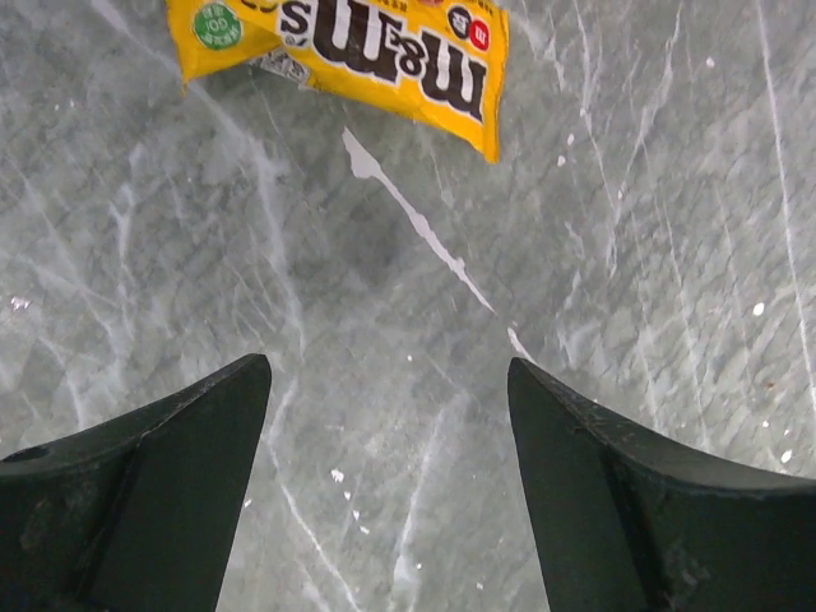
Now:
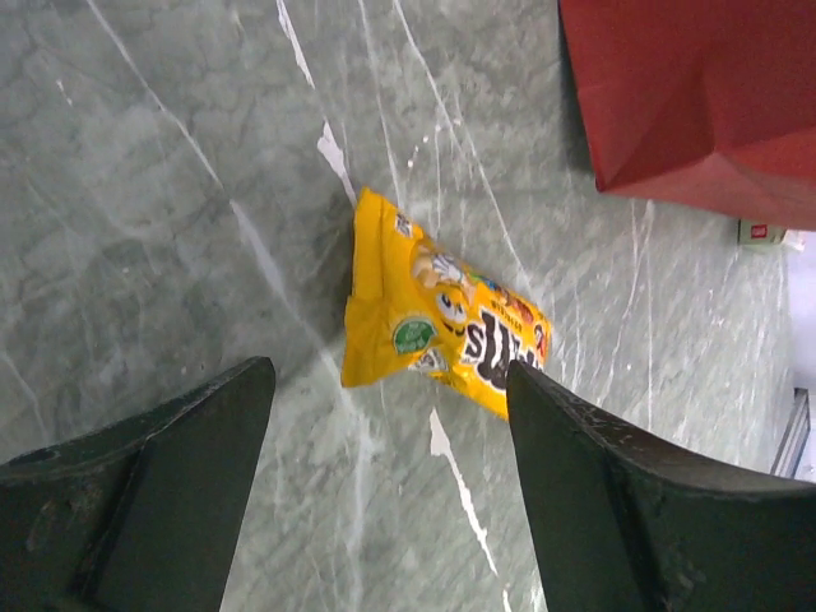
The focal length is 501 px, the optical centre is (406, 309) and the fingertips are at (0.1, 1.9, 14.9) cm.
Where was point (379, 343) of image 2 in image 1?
[191, 43]
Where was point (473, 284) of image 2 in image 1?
out of view
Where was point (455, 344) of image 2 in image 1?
[265, 23]
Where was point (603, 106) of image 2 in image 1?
out of view
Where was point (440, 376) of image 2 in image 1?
[315, 82]
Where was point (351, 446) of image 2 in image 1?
[247, 168]
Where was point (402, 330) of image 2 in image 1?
[198, 19]
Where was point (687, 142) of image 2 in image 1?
out of view
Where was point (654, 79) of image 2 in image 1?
out of view
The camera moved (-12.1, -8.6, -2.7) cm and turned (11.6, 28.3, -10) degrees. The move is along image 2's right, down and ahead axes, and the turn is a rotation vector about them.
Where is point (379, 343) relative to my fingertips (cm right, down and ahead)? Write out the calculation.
Same point in image 1: (191, 43)
Lens distortion: small
Without the rotation = (191, 43) rotated by (-11.6, -28.3, 10) degrees = (-97, 22)
Shift in x = -97 − 379 = -476 px
Pixels from centre = -97 − 406 = -503 px
Depth = (focal length × move right − pixels from centre × move ahead) / shift = (501 × (-12.1) − (-503) × (-2.7)) / (-476) = (-6062.1 − 1358.1) / (-476) = -7420.2 / (-476) = 15.6 cm
Right of the camera = (x − centre x) × depth / focal length = (379 − 406) × 15.6 / 501 = -0.8 cm
Down from the camera = (y − centre y) × depth / focal length = (343 − 309) × 15.6 / 501 = 1.1 cm
From the fingertips = (right, down, depth) − fingertips = (-0.8, 1.1, 15.6) − (0.1, 1.9, 14.9) = (-0.9, -0.8, 0.7) cm
Between the fingers? maybe
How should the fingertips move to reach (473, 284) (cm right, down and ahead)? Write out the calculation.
Same point in image 1: out of view, so can't triangulate
Depth ≈ 18.3 cm
Right of the camera = (x − centre x) × depth / focal length = (473 − 406) × 18.3 / 501 = 2.4 cm
Down from the camera = (y − centre y) × depth / focal length = (284 − 309) × 18.3 / 501 = -0.9 cm
From the fingertips = (right, down, depth) − fingertips = (2.4, -0.9, 18.3) − (0.1, 1.9, 14.9) = (2.3, -2.8, 3.4) cm
Between the fingers? no
